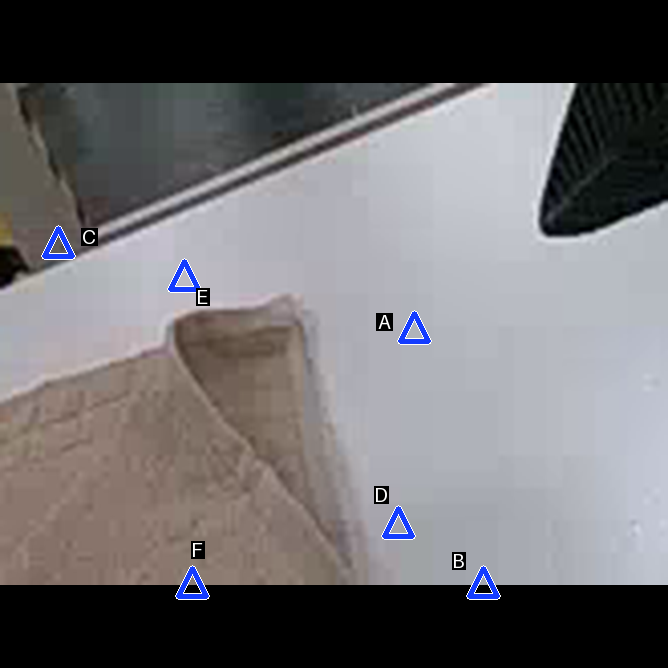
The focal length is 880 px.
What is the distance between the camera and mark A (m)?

Around 0.424 m.

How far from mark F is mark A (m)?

Just about 0.170 m.

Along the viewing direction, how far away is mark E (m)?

About 0.560 m from the camera.

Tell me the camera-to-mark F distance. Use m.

Its depth is about 0.313 m.

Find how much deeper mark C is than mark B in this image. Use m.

My estimate is 2.366 m.

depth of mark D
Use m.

Roughly 0.324 m.

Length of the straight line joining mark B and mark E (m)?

0.329 m

